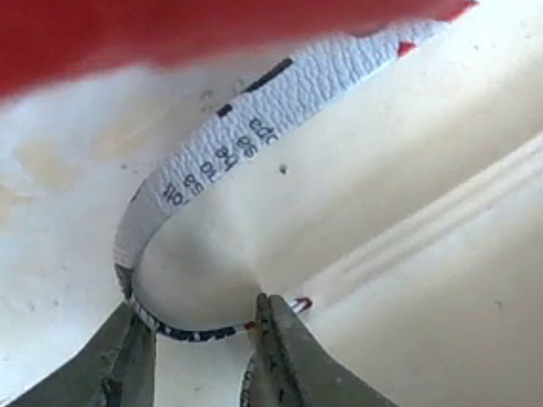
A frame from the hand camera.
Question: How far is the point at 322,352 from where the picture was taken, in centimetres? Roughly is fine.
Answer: About 11 centimetres

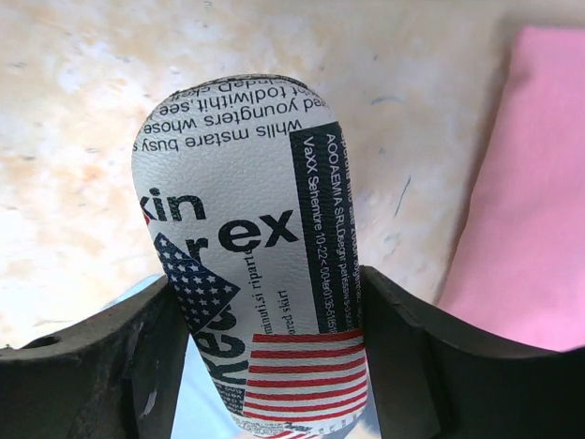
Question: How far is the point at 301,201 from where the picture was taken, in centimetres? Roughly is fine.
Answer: About 10 centimetres

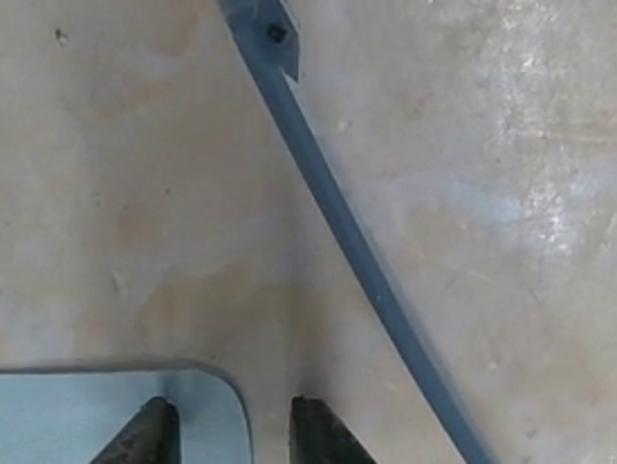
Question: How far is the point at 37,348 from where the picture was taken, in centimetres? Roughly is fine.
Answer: About 14 centimetres

